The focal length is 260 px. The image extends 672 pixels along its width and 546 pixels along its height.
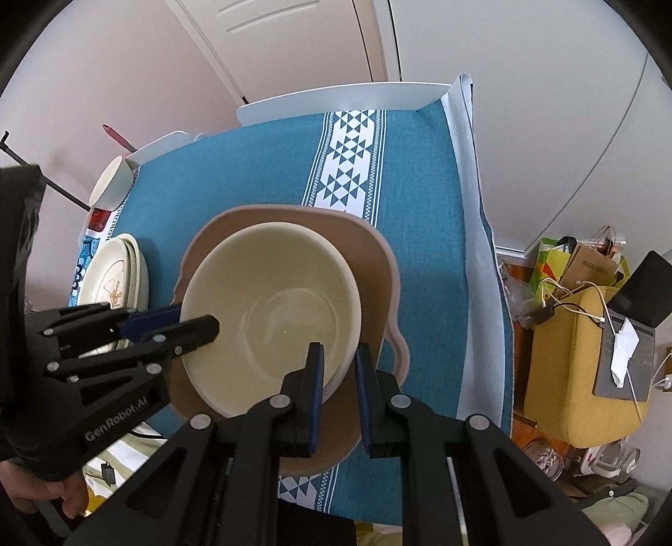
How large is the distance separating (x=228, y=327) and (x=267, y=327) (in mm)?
25

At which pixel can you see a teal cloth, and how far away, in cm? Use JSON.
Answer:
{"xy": [420, 210], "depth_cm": 17.6}

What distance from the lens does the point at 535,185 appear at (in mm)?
427

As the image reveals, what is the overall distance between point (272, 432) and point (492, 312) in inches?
4.64

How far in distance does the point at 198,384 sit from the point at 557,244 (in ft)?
2.780

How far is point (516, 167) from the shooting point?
16.23 inches

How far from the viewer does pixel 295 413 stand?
7.3 cm

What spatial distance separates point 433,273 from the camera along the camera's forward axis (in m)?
0.159

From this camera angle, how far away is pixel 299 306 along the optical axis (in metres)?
0.154

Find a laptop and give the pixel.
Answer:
(606, 376)

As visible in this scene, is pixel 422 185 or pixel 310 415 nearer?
pixel 310 415

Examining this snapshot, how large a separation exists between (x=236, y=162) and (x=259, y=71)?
1150 mm

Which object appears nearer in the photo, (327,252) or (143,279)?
(327,252)

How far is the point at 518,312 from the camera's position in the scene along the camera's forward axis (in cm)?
67.4

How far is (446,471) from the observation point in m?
0.047

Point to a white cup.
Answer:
(111, 183)

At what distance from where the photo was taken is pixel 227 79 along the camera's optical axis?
955mm

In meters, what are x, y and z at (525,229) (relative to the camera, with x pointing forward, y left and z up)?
(0.584, -0.543, 0.157)

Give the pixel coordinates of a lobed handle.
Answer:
(401, 351)

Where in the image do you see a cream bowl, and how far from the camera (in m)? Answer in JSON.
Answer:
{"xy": [273, 311], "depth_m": 0.157}

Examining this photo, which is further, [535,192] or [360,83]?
[535,192]

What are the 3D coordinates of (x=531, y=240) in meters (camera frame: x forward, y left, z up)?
(0.617, -0.598, 0.132)
